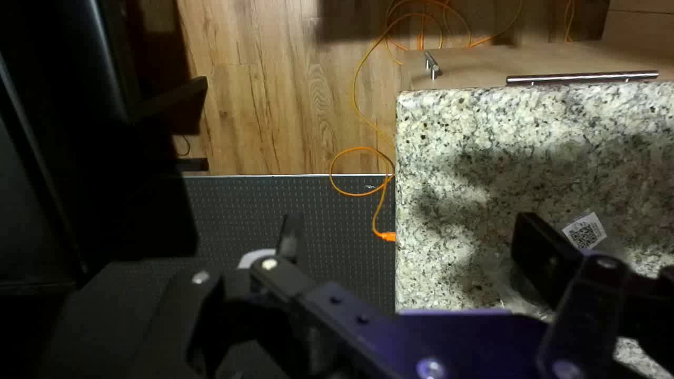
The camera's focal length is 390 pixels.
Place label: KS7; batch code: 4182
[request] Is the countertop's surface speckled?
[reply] Yes, the countertop has a speckled pattern.
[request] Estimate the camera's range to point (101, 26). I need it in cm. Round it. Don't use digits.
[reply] eighty-six centimetres
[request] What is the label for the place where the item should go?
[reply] KS7
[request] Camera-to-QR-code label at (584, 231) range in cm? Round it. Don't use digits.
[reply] fifty-four centimetres
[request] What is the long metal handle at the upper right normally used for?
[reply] It is normally used for pulling a drawer or cabinet door open.
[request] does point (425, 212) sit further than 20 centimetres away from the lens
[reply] yes
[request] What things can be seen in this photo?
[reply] Speckled stone countertop, orange cable, wood-look floor, dark mat, metal handles, QR-code label, black gripper parts
